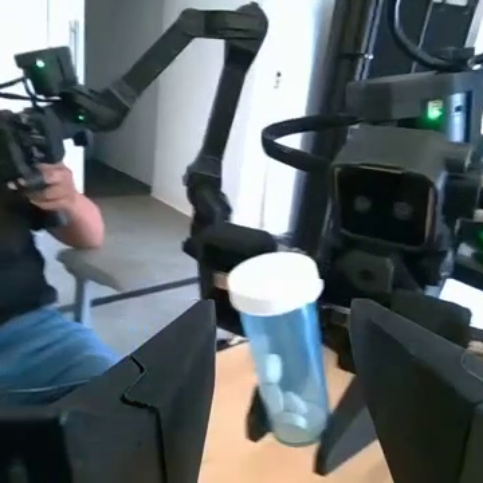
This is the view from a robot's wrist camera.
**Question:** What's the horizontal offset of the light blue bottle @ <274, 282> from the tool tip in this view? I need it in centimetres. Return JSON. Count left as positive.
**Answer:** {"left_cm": 0.3}

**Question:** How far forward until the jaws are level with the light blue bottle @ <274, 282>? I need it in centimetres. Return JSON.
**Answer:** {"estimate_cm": 2.5}

